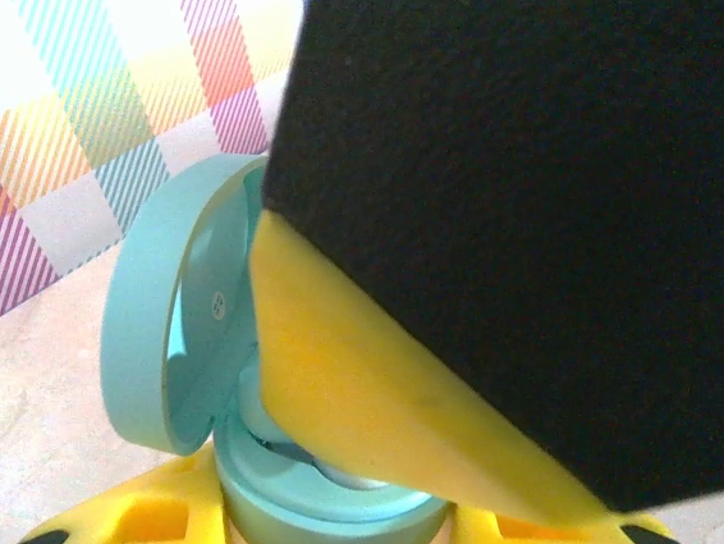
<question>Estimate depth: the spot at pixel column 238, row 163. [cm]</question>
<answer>Around 7.7 cm.</answer>
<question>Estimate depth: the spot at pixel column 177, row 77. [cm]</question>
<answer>Around 59.6 cm.</answer>
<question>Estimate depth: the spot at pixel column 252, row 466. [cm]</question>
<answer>Around 6.5 cm.</answer>
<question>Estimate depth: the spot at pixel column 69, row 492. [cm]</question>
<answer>Around 33.3 cm.</answer>
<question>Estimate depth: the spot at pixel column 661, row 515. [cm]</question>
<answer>Around 29.9 cm.</answer>
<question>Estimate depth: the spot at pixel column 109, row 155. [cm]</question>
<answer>Around 55.1 cm.</answer>
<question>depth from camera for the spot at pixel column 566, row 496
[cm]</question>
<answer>3.6 cm, roughly.</answer>
